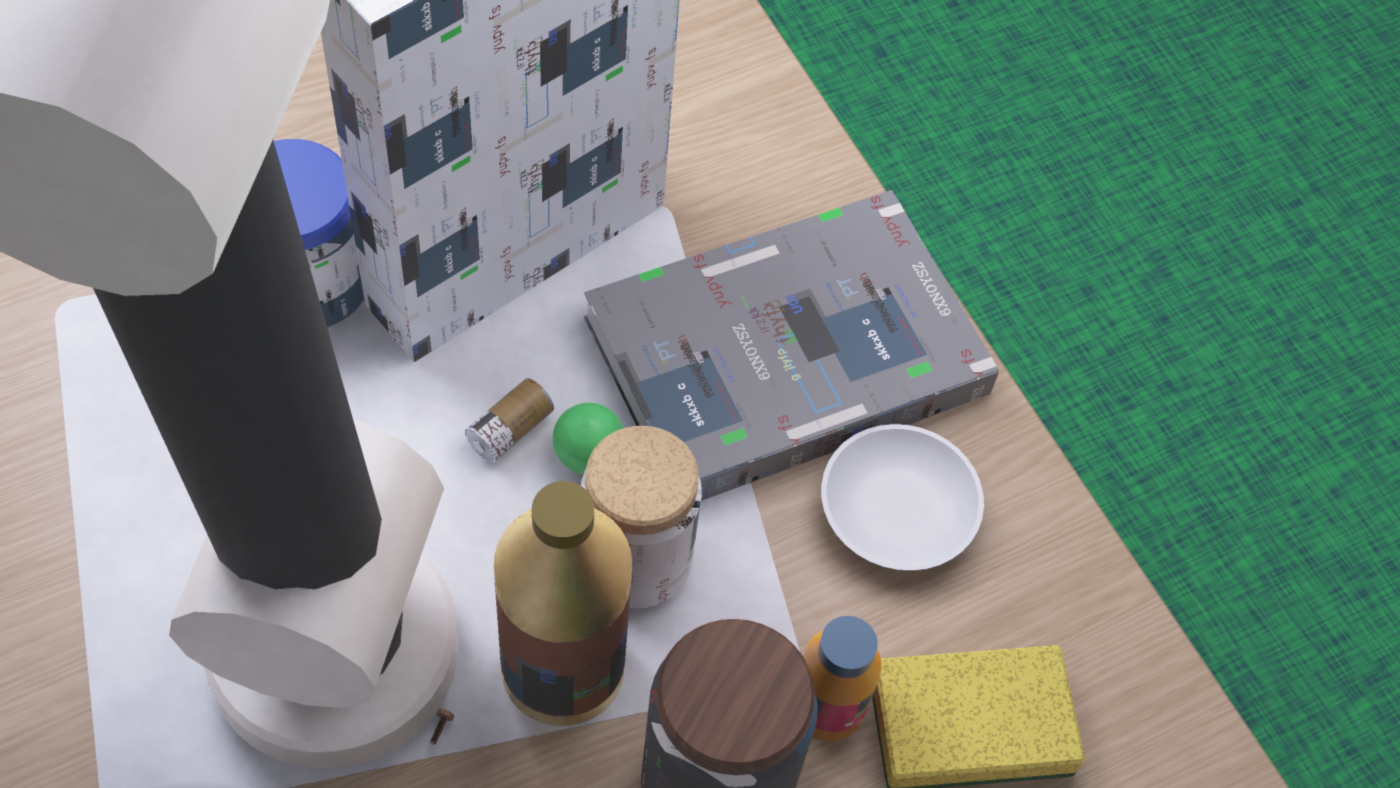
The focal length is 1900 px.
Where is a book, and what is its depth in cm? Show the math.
Position in the image: (790, 342)
Edges: (625, 403), (947, 284)
Size in pixels = sqrt((947 - 625)^2 + (403 - 284)^2) = 343 px
True size ≈ 21.6 cm
Distance = focal length * true size / size in pixels = 1900 * 21.6 / 343 = 119.7 cm
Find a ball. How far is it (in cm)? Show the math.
Position in the image: (582, 433)
Edges: (559, 459), (604, 406)
Size in pixels = sqrt((604 - 559)^2 + (459 - 406)^2) = 70 px
True size ≈ 4.1 cm
Distance = focal length * true size / size in pixels = 1900 * 4.1 / 70 = 111.3 cm
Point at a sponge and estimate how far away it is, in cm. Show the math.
Position in the image: (976, 718)
Edges: (877, 725), (1074, 710)
Size in pixels = sqrt((1074 - 877)^2 + (725 - 710)^2) = 198 px
True size ≈ 11.1 cm
Distance = focal length * true size / size in pixels = 1900 * 11.1 / 198 = 106.5 cm
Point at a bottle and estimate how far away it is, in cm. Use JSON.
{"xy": [843, 675], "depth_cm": 99.7}
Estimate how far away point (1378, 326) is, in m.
2.217
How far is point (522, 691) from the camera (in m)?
1.033
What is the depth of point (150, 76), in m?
0.587
